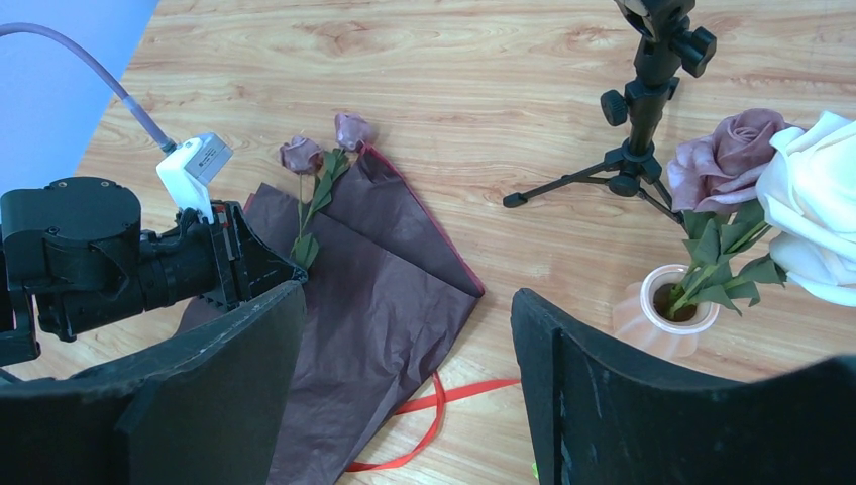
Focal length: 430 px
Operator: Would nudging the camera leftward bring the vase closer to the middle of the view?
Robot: no
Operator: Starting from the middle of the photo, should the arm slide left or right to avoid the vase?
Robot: left
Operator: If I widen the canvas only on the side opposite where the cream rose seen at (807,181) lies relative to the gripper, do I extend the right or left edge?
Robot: left
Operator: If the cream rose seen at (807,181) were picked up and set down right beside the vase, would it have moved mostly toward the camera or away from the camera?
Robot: away from the camera
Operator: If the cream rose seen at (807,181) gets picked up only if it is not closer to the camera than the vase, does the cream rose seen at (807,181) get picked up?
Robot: no
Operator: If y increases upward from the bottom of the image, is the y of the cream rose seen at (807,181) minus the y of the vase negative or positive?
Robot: positive
